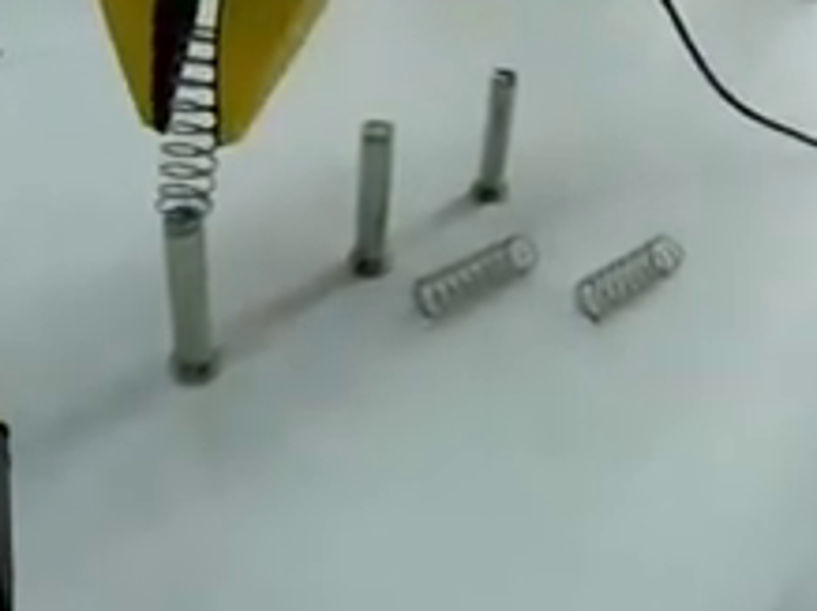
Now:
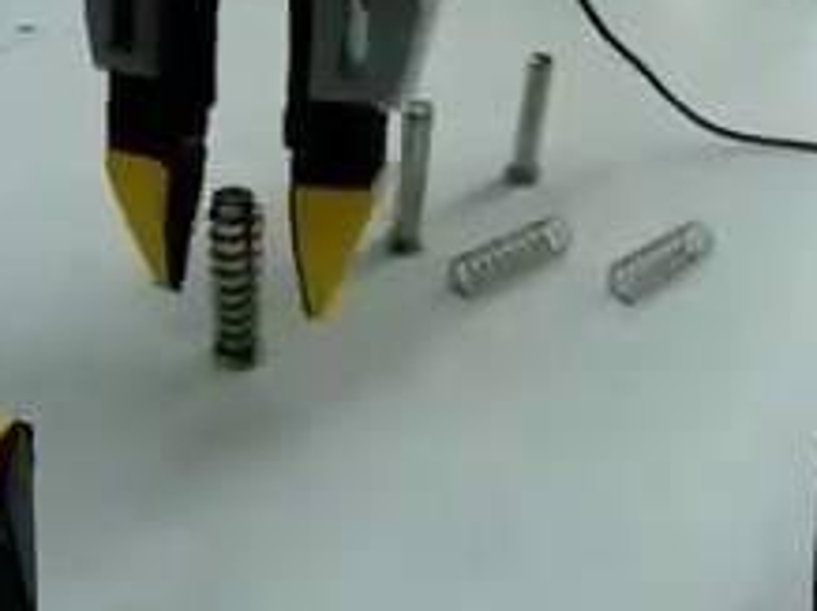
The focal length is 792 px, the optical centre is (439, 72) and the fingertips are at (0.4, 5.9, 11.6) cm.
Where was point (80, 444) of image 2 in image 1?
[52, 457]
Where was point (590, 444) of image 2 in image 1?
[559, 463]
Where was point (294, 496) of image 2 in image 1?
[261, 509]
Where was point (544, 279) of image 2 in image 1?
[510, 298]
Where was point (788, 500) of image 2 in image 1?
[787, 511]
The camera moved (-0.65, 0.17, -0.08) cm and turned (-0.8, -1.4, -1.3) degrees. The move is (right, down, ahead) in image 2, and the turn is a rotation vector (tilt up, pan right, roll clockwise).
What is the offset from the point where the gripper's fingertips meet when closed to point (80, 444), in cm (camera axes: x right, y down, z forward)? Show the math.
In image 1: (52, 457)
Lens distortion: too large to triangulate
Depth by eye ≈ 18.6 cm
Right of the camera ≈ -9.9 cm
Down from the camera ≈ 10.3 cm
From the fingertips = (right, down, depth) - fingertips = (-9.9, 10.3, 18.6) - (0.4, 5.9, 11.6) = (-10.3, 4.4, 7.0) cm
Between the fingers? no
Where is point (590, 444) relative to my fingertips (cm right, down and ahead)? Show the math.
In image 1: (559, 463)
Lens distortion: too large to triangulate
Depth by eye ≈ 21.0 cm
Right of the camera ≈ 4.4 cm
Down from the camera ≈ 10.8 cm
From the fingertips = (right, down, depth) - fingertips = (4.4, 10.8, 21.0) - (0.4, 5.9, 11.6) = (4.0, 4.9, 9.4) cm
Between the fingers? no
